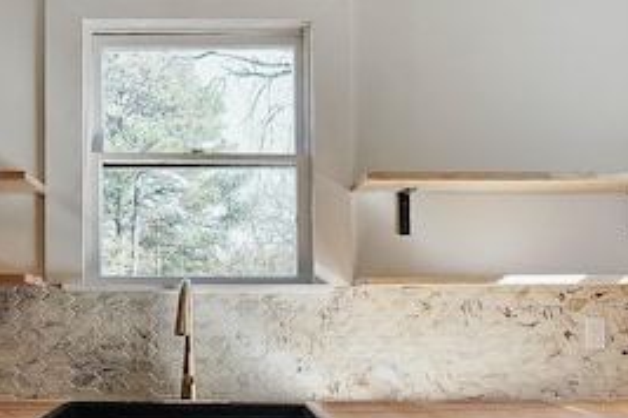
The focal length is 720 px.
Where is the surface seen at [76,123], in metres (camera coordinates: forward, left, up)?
(2.57, 0.87, 0.31)

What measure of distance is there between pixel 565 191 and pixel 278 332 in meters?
1.17

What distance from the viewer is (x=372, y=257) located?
2.69 metres

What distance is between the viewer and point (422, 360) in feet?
8.72

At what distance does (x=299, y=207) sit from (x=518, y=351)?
960 mm

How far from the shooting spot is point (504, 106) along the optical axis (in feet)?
9.36

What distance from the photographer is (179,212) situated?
105 inches

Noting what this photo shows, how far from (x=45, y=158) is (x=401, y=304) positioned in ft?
4.60

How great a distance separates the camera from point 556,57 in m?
2.90

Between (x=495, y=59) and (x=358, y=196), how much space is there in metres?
0.73

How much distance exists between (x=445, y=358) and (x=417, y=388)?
0.15 m

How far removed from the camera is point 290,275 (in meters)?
2.68

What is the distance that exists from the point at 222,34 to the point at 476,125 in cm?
101

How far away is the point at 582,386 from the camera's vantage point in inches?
108

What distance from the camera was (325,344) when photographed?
261cm

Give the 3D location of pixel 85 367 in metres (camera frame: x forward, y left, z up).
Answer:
(2.49, 0.83, -0.58)

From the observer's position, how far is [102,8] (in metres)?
2.65

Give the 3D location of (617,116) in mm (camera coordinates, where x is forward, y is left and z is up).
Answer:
(2906, -1106, 326)
